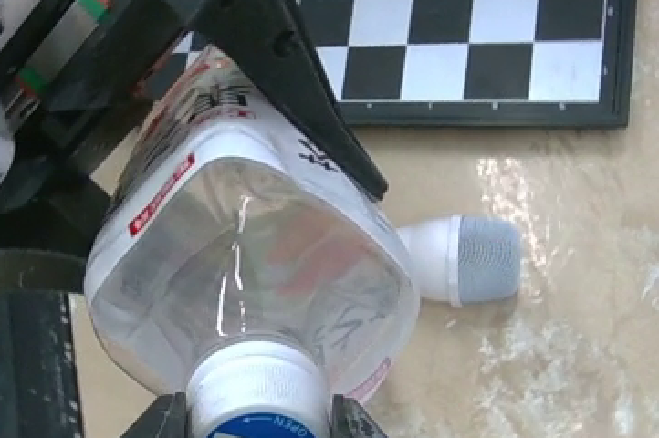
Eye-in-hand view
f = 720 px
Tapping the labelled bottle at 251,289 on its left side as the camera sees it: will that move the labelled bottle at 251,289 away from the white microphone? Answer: no
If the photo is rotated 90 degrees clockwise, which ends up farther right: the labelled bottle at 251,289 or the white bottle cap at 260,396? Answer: the labelled bottle
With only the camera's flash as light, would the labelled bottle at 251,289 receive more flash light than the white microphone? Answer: yes
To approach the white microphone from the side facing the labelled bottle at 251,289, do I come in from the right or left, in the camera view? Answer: left
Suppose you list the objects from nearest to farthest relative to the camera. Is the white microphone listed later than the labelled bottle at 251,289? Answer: yes
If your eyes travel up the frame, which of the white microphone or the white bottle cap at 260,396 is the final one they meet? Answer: the white microphone
